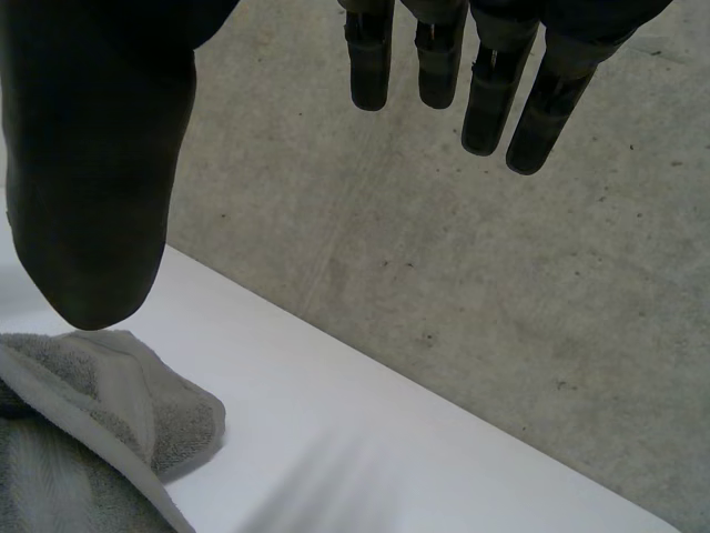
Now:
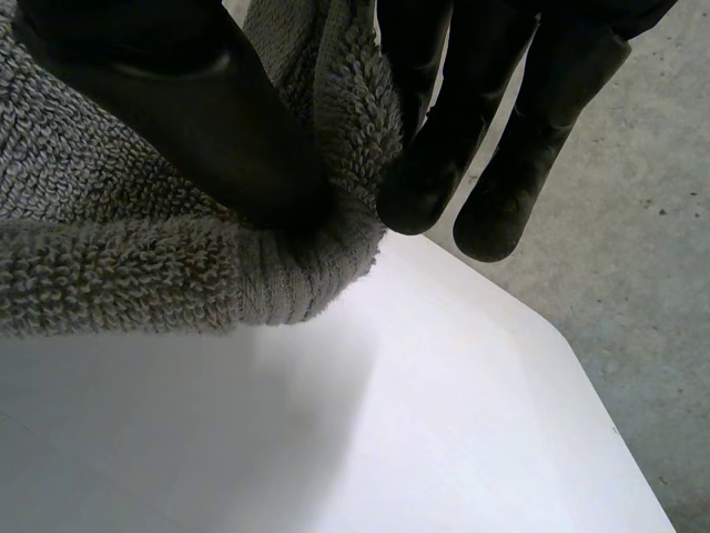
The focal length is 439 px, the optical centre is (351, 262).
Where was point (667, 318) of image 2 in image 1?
out of view
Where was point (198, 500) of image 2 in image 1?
out of view
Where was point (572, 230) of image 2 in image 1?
[679, 429]
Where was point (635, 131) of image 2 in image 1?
out of view
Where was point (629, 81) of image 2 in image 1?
[697, 288]
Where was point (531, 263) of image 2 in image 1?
[642, 465]
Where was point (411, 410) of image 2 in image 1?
out of view
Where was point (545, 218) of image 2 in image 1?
[644, 418]
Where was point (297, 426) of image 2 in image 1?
out of view
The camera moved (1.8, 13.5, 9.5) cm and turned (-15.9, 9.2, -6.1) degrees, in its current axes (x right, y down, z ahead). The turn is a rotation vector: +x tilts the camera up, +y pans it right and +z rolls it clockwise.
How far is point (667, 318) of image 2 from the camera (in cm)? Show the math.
Match in image 1: out of view, so can't triangulate
Depth by eye ≈ 62.5 cm
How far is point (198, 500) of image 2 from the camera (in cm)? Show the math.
Match in image 1: out of view, so can't triangulate
Depth by eye ≈ 14.5 cm
